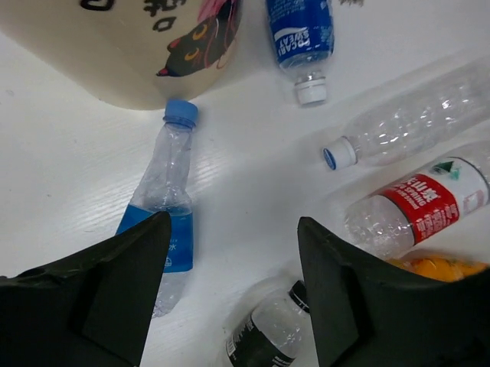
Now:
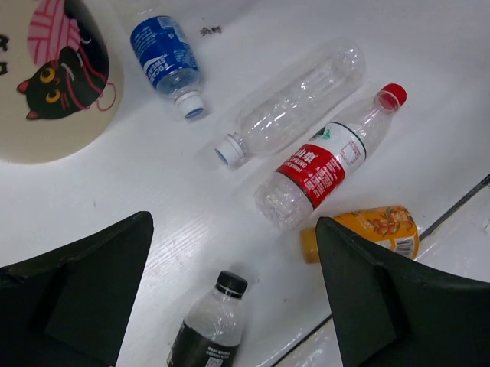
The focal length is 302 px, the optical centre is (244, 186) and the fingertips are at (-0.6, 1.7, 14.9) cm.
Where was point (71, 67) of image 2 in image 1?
[220, 24]
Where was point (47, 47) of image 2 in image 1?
[215, 1]
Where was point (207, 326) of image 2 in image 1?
[276, 334]
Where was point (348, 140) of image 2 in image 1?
[477, 188]
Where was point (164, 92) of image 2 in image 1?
[285, 66]
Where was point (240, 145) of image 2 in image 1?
[356, 153]
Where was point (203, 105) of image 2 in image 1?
[326, 96]
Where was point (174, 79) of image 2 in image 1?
[306, 57]
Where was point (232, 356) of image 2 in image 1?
[289, 365]
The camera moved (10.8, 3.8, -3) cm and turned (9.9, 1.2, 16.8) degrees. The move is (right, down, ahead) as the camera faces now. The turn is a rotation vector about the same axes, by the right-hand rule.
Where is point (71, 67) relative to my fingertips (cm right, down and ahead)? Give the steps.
Match in image 1: (220, 24)
Lens distortion: small
Corrected for the turn = (220, 24) rotated by (-9.9, -1.2, -16.8) degrees = (180, 98)
Disparity in x = 180 − 71 = 109 px
Pixels from centre = 180 − 244 = -64 px
Depth = (focal length × move right − pixels from centre × move ahead) / disparity = (302 × 10.8 − (-64) × (-3)) / 109 = (3261.6 − 192) / 109 = 3069.6 / 109 = 28.2 cm
Right of the camera ≈ -16.4 cm
Down from the camera ≈ -11.3 cm
From the fingertips = (right, down, depth) − fingertips = (-16.4, -11.3, 28.2) − (-0.6, 1.7, 14.9) = (-15.8, -13.0, 13.3) cm
Is that point where the fingertips would close? no
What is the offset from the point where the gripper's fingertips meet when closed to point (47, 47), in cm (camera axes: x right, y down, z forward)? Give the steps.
Match in image 1: (215, 1)
Lens distortion: small
Corrected for the turn = (215, 1) rotated by (-9.9, -1.2, -16.8) degrees = (170, 81)
Disparity in x = 170 − 47 = 123 px
Pixels from centre = 170 − 244 = -74 px
Depth = (focal length × move right − pixels from centre × move ahead) / disparity = (302 × 10.8 − (-74) × (-3)) / 123 = (3261.6 − 222) / 123 = 3039.6 / 123 = 24.7 cm
Right of the camera ≈ -16.4 cm
Down from the camera ≈ -11.6 cm
From the fingertips = (right, down, depth) − fingertips = (-16.4, -11.6, 24.7) − (-0.6, 1.7, 14.9) = (-15.8, -13.3, 9.8) cm
Is that point where the fingertips would close? no
